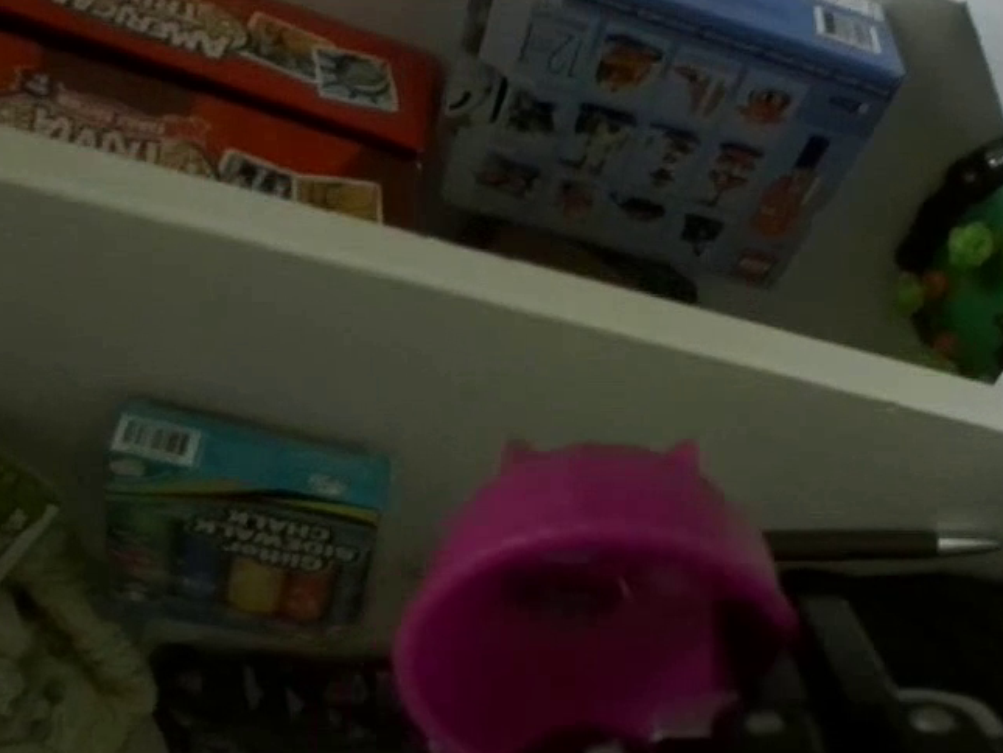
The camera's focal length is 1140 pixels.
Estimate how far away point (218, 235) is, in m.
0.33
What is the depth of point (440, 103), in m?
0.59
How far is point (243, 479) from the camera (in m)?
0.37
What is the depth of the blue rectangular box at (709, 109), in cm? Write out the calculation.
Real size ≈ 19.3 cm
Edges: (479, 44), (859, 152)
Size in pixels = √((859 − 479)² + (152 − 44)²) = 395 px
Distance = focal length × real size ÷ size in pixels = 1140 × 19.3 ÷ 395 = 55.7 cm
